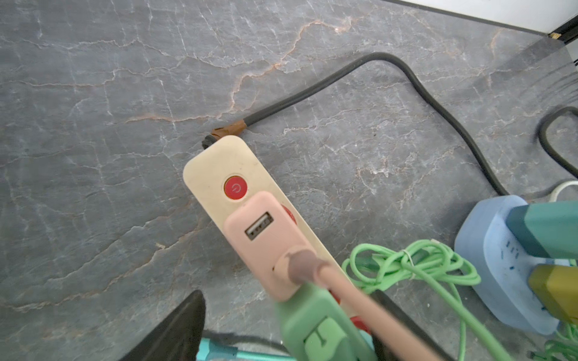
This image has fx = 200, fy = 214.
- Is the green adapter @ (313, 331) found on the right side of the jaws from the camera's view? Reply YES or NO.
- YES
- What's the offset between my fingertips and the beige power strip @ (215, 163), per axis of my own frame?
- 1.8 inches left / 1.5 inches up / 2.4 inches forward
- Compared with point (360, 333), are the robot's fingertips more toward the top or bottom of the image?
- top
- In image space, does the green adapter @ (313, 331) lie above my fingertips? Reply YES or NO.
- NO
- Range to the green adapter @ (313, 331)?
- approximately 3.1 inches
